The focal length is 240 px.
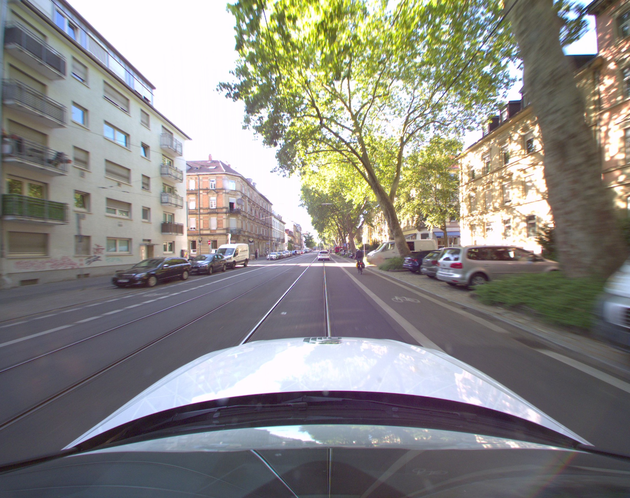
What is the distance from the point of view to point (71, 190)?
14.2m

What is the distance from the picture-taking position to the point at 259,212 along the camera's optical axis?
186ft

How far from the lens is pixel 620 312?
305 cm

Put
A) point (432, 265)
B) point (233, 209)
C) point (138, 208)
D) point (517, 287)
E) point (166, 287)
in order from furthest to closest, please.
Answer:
point (233, 209) > point (138, 208) > point (166, 287) > point (432, 265) > point (517, 287)

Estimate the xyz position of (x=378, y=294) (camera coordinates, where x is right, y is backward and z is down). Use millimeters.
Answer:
(2078, -8328, 1641)

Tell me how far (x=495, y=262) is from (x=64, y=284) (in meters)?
20.5

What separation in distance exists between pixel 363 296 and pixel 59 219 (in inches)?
658

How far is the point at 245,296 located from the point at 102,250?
14.7 m

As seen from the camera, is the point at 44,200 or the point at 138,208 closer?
the point at 44,200

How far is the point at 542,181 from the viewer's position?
589 cm

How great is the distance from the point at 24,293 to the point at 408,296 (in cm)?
1562

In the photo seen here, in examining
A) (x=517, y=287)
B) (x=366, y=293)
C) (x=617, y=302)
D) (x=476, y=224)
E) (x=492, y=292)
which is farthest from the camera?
(x=476, y=224)

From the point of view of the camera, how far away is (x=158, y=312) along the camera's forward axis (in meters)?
6.30

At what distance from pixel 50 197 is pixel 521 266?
2288 centimetres

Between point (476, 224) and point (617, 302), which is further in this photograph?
point (476, 224)

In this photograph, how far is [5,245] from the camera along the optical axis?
11.2 metres

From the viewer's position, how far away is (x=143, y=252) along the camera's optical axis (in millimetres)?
20348

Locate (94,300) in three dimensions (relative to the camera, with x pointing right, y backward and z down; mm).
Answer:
(-8548, -8961, 1989)

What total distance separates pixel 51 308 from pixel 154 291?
3189 millimetres

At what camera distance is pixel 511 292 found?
18.8ft

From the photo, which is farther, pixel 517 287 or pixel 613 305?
pixel 517 287

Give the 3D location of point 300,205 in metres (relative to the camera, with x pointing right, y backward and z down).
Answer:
(-3.56, -43.15, -7.58)

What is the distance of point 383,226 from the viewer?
214 feet
